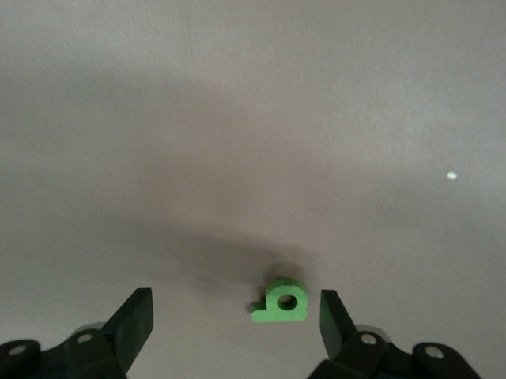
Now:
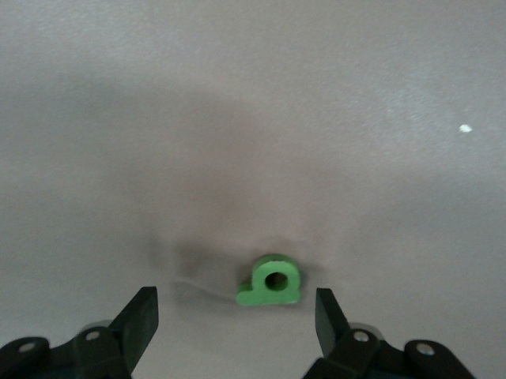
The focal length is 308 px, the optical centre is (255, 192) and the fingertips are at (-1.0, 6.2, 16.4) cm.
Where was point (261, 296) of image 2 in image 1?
[273, 314]
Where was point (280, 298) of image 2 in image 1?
[290, 316]
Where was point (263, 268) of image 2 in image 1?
[275, 291]
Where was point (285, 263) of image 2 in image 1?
[295, 287]
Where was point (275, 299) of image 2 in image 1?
[285, 317]
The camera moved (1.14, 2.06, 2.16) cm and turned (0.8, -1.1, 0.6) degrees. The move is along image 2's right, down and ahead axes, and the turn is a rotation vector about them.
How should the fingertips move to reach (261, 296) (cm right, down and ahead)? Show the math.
Same point in image 1: (273, 314)
Lens distortion: small
Without the rotation = (273, 314) rotated by (-0.8, 1.1, -0.6) degrees = (280, 319)
Disparity in y = 319 − 296 = 23 px
Pixels from centre = 319 − 192 = 127 px
Depth = (focal length × move down − pixels from centre × move ahead) ÷ disparity = (308 × 2.06 − 127 × 2.16) ÷ 23 = (634.48 − 274.32) ÷ 23 = 360.16 ÷ 23 = 15.7 cm
Right of the camera = (x − centre x) × depth ÷ focal length = (261 − 255) × 15.7 ÷ 308 = 0.3 cm
Down from the camera = (y − centre y) × depth ÷ focal length = (296 − 192) × 15.7 ÷ 308 = 5.3 cm
From the fingertips = (right, down, depth) − fingertips = (0.3, 5.3, 15.7) − (-1.0, 6.2, 16.4) = (1.3, -0.9, -0.7) cm
Between the fingers? yes
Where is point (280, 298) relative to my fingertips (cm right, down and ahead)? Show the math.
Same point in image 1: (290, 316)
Lens distortion: small
Without the rotation = (290, 316) rotated by (-0.8, 1.1, -0.6) degrees = (298, 321)
Disparity in y = 321 − 298 = 23 px
Pixels from centre = 321 − 192 = 129 px
Depth = (focal length × move down − pixels from centre × move ahead) ÷ disparity = (308 × 2.06 − 129 × 2.16) ÷ 23 = (634.48 − 278.64) ÷ 23 = 355.84 ÷ 23 = 15.5 cm
Right of the camera = (x − centre x) × depth ÷ focal length = (280 − 255) × 15.5 ÷ 308 = 1.3 cm
Down from the camera = (y − centre y) × depth ÷ focal length = (298 − 192) × 15.5 ÷ 308 = 5.3 cm
From the fingertips = (right, down, depth) − fingertips = (1.3, 5.3, 15.5) − (-1.0, 6.2, 16.4) = (2.3, -0.9, -0.9) cm
Between the fingers? maybe
